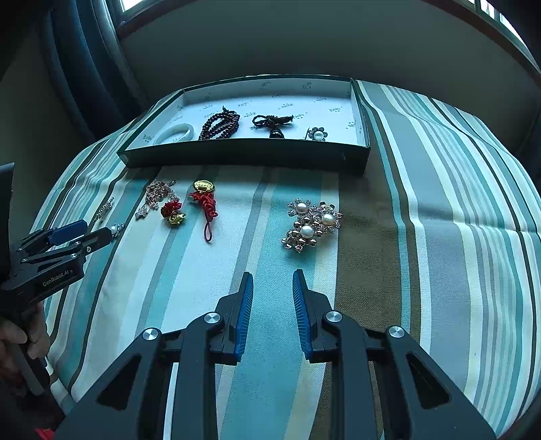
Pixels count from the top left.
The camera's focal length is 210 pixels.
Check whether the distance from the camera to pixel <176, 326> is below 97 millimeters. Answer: no
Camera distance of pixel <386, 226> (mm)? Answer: around 153 millimeters
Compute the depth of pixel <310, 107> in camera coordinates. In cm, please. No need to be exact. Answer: around 27 centimeters
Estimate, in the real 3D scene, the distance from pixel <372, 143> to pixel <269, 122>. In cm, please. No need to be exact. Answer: around 13 centimeters
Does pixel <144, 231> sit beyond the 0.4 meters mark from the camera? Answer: no
